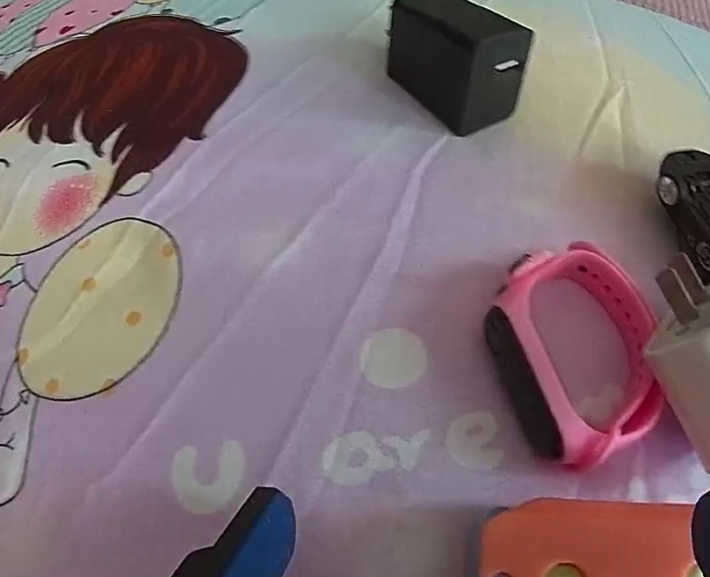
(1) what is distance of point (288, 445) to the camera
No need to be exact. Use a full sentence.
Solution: Point (288, 445) lies at roughly 14 cm from the camera.
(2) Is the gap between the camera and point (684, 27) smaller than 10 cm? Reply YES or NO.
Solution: NO.
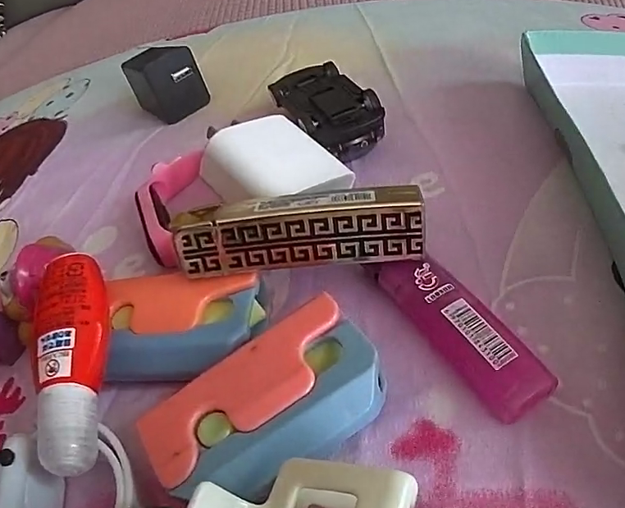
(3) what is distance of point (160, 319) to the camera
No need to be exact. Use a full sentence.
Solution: Point (160, 319) lies at roughly 16 cm from the camera.
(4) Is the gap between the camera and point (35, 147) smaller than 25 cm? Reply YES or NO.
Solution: NO.
